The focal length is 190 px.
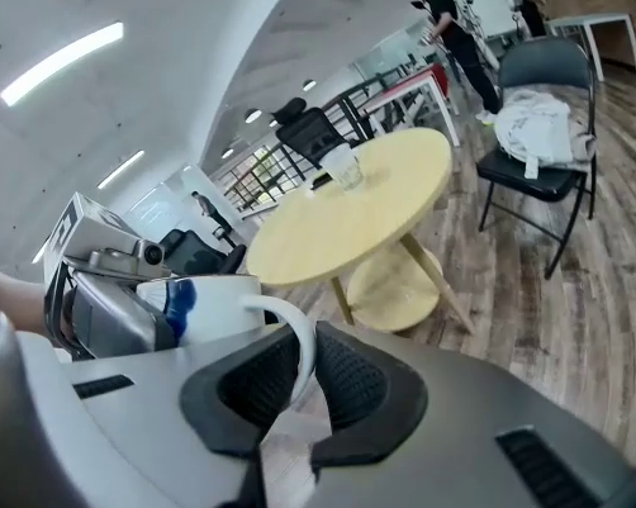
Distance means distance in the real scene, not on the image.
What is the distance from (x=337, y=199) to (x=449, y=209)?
110.1 cm

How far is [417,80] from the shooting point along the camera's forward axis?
121.5 centimetres

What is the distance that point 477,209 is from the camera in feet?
3.187

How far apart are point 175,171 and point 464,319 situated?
6.184m

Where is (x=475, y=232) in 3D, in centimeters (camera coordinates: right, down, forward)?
(87.1, -9.4, 89.3)

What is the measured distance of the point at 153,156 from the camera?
145.83 inches

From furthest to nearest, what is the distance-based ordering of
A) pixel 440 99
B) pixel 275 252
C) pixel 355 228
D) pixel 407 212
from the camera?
pixel 440 99
pixel 275 252
pixel 355 228
pixel 407 212

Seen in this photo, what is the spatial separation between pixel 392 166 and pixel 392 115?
3.685 metres

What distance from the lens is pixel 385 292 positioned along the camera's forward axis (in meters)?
0.717

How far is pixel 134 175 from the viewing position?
348.7cm

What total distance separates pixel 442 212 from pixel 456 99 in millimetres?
3147

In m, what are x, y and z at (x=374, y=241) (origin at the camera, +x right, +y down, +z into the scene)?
(0.074, -0.016, 0.246)

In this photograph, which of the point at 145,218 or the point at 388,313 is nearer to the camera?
the point at 388,313

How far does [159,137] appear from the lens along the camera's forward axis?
365.1 centimetres

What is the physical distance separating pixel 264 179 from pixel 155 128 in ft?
10.926

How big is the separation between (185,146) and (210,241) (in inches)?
109.55

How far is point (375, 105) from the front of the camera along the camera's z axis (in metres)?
1.562

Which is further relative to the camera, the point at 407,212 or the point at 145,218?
the point at 145,218

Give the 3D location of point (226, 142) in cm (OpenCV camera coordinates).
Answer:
(-275.1, -328.2, 475.2)

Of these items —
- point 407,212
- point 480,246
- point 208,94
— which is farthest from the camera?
point 208,94

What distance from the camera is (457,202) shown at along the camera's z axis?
3.616 feet

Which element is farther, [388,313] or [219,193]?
[219,193]

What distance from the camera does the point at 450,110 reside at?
2137 mm
